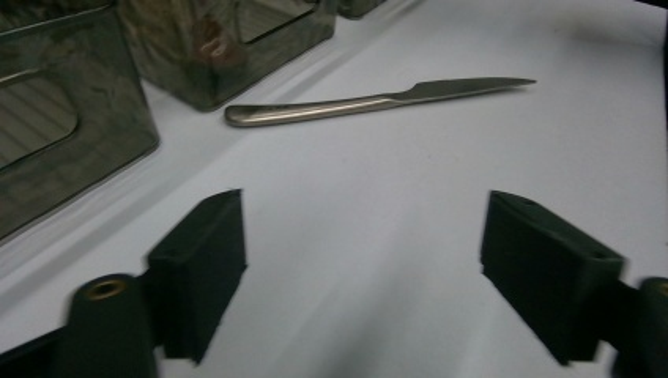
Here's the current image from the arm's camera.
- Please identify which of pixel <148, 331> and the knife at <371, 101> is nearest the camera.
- Pixel <148, 331> is the nearer one.
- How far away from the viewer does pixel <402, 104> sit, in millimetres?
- Estimated at 239 mm.
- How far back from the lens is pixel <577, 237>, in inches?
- 2.8 in, roughly.
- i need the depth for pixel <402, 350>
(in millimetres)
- Close to 136 mm.
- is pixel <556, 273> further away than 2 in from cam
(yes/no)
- yes
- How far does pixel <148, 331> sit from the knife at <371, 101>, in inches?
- About 7.9 in, straight-line.
